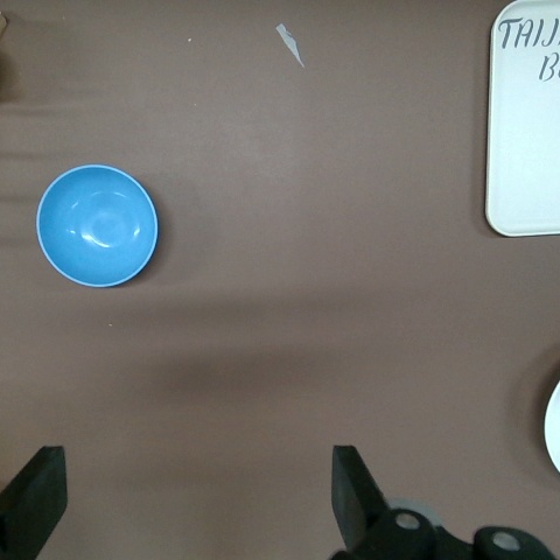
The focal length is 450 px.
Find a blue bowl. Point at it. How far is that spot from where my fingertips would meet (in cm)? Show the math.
Where the fingertips would meet: at (200, 455), depth ≈ 16.4 cm
Blue bowl: at (97, 221), depth ≈ 53.2 cm
Forward = object depth - fingertip depth = 53.2 - 16.4 = 36.8 cm
Right of the fingertips ≈ -14.5 cm
Down from the fingertips ≈ -13.8 cm
Total distance = sqrt(forward^2 + right^2 + down^2) = sqrt(36.8^2 + (-14.5)^2 + (-13.8)^2) = 41.9 cm
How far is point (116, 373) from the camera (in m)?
0.57
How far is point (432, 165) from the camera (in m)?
0.54
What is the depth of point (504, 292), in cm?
55.9
